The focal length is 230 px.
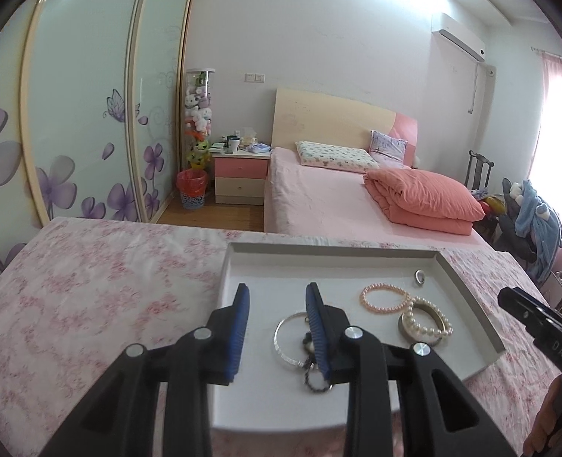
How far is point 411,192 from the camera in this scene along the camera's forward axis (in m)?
1.024

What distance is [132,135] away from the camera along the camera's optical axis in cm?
110.0

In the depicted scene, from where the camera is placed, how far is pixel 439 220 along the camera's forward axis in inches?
41.75

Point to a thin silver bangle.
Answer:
[284,346]

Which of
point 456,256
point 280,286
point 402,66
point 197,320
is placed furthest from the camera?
point 402,66

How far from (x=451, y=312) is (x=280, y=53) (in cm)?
217.6

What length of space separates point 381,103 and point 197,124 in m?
1.737

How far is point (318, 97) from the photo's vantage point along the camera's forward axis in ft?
5.920

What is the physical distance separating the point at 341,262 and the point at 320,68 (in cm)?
207.1

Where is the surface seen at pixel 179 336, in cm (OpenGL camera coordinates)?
(-9.9, -10.5, -19.0)

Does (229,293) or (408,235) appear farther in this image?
(408,235)

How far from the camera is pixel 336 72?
1.719 metres

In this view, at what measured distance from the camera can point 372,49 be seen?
62.12 inches

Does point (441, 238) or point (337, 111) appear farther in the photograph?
point (337, 111)

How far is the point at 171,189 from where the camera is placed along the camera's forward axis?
1939mm

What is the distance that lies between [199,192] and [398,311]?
1793 millimetres

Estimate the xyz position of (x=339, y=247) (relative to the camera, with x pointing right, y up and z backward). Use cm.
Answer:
(7.7, -2.5, -29.4)

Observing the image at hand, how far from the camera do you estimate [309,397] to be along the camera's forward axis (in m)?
0.154
